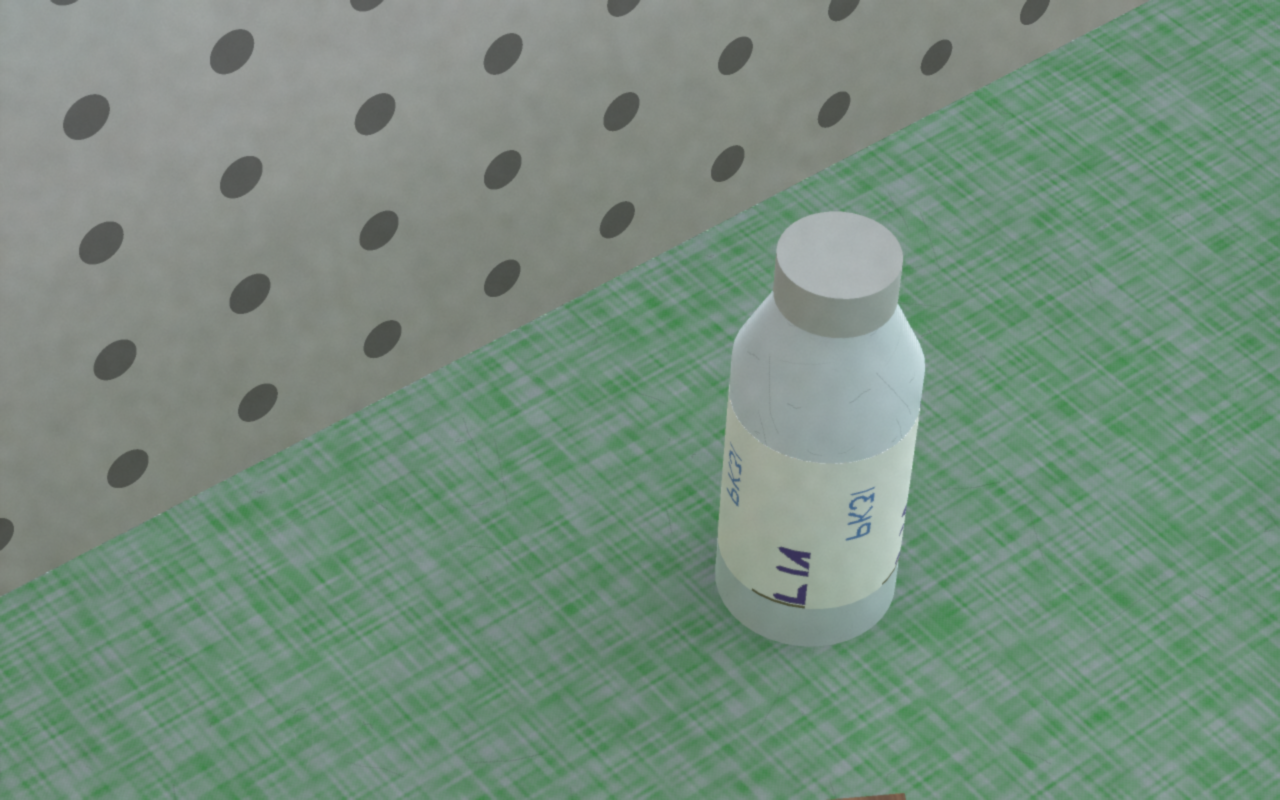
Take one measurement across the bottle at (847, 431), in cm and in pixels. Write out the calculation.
True size ≈ 4.7 cm
Endpoints: (727, 417), (915, 440)
Size in pixels = sqrt((915 - 727)^2 + (440 - 417)^2) = 189 px
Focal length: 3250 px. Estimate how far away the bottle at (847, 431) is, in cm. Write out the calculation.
Depth = focal length * true size / size in pixels = 3250 * 4.7 / 189 = 80.8 cm
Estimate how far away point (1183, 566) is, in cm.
85.8
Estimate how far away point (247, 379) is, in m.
1.103
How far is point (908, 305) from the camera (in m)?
0.924
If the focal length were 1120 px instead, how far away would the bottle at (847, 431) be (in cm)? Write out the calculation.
Depth = focal length * true size / size in pixels = 1120 * 4.7 / 189 = 27.9 cm
